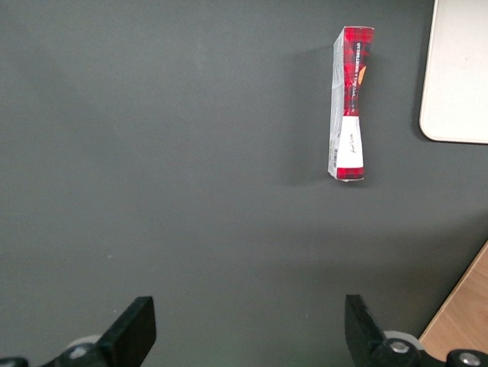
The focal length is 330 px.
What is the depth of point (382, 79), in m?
0.539
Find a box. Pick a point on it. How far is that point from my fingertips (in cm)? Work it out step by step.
Where the fingertips would meet: pixel (246, 298), depth ≈ 16.3 cm
Box: pixel (354, 42), depth ≈ 43.8 cm
Ahead = object depth − fingertip depth = 43.8 − 16.3 = 27.5 cm
Right of the fingertips ≈ 12.4 cm
Down from the fingertips ≈ -25.6 cm
Distance = √(ahead² + right² + down²) = √(27.5² + 12.4² + (-25.6)²) = 39.6 cm
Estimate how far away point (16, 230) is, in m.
0.595
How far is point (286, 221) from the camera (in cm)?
58.6
